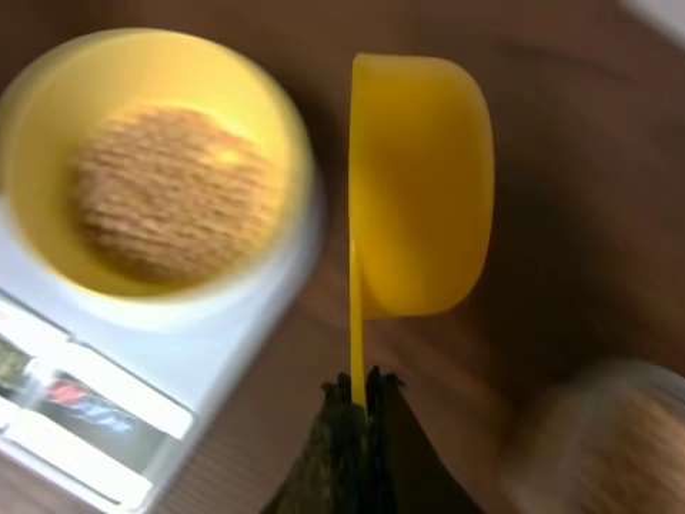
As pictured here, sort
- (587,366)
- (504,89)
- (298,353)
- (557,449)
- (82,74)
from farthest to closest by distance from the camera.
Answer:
(504,89) > (587,366) > (298,353) > (557,449) > (82,74)

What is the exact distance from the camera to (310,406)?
265 mm

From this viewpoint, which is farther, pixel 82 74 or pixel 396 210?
pixel 82 74

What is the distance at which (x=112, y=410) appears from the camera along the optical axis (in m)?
0.229

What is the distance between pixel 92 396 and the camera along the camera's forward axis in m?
0.228

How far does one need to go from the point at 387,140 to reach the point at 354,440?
5.6 cm

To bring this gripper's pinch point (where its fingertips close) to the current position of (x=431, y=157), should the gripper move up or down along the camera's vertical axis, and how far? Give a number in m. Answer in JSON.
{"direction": "up", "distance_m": 0.055}

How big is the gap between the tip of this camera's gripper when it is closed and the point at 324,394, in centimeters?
17.8

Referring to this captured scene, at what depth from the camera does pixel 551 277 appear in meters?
0.309

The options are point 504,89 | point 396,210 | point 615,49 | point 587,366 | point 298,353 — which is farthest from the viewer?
point 615,49

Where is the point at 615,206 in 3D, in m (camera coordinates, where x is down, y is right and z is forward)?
(-0.036, 0.197, 0.330)

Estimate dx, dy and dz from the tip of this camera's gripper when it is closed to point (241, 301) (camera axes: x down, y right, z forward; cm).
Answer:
(-1.1, -5.2, 14.3)

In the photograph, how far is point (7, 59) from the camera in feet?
0.889

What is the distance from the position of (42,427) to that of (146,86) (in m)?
0.171

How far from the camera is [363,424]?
7.1cm

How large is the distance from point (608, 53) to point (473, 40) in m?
0.115

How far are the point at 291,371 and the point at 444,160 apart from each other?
0.653 feet

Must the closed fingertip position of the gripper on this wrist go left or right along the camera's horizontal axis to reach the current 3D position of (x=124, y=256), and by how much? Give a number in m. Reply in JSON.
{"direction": "left", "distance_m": 0.101}

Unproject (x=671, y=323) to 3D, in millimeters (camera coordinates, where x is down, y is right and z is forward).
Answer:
(47, 231, 319)

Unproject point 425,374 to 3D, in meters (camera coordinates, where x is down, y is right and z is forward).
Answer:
(0.071, 0.051, 0.281)

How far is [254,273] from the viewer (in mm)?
191

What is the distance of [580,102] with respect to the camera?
1.120 ft

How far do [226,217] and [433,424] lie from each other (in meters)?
0.170

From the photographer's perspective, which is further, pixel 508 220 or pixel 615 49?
pixel 615 49

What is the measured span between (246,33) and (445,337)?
0.770ft

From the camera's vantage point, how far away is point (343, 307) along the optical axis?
27.9 cm
